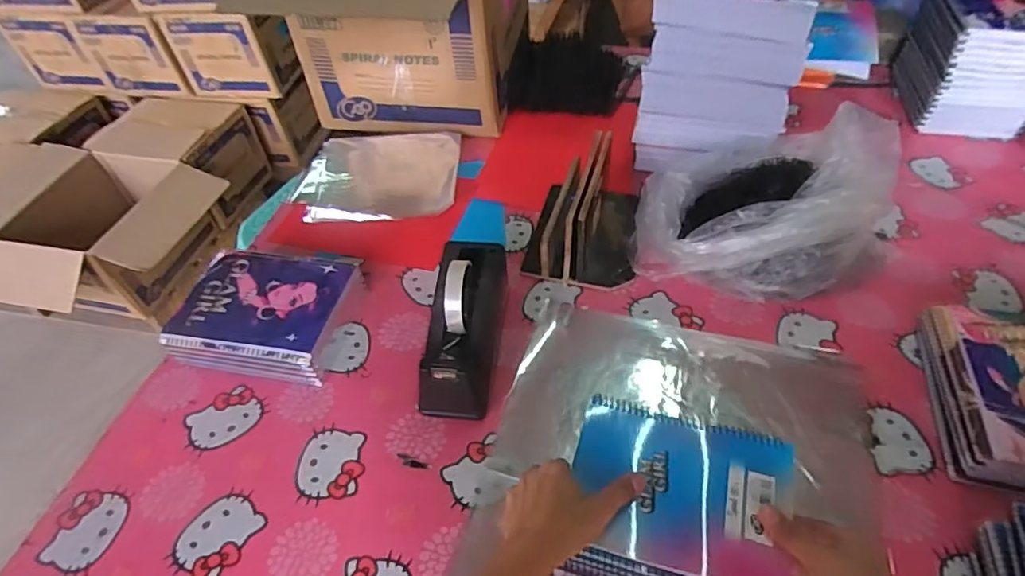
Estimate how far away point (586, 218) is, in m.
0.748
